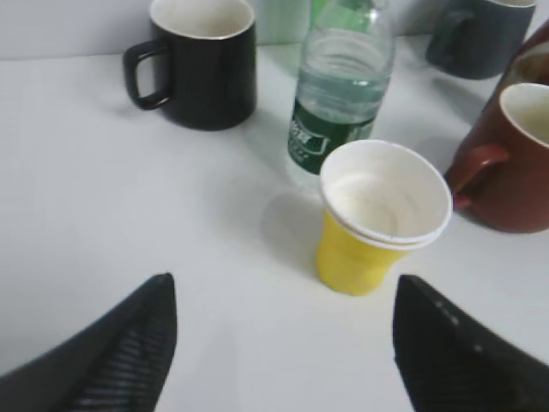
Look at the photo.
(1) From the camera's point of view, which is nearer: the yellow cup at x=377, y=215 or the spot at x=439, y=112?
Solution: yellow cup at x=377, y=215
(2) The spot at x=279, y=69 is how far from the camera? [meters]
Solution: 0.440
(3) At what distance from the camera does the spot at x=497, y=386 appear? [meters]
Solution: 0.071
